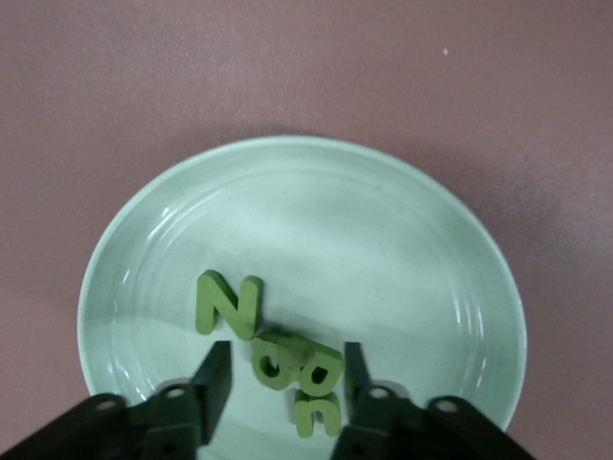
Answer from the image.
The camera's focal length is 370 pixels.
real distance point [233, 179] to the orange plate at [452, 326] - not visible
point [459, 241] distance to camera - 15.6 centimetres
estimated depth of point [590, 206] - 16.6 centimetres
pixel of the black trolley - no black trolley visible
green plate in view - yes
